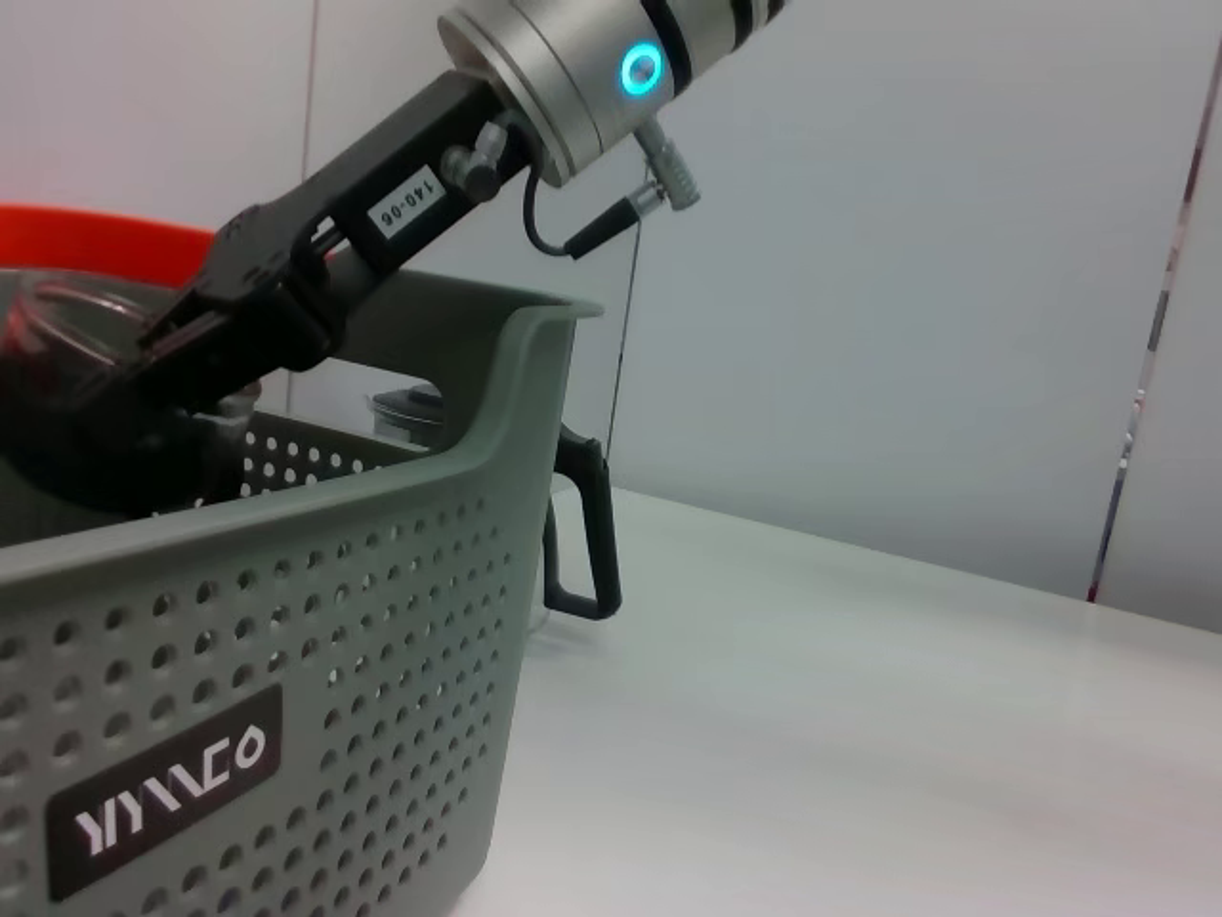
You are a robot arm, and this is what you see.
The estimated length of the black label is 5.5cm.
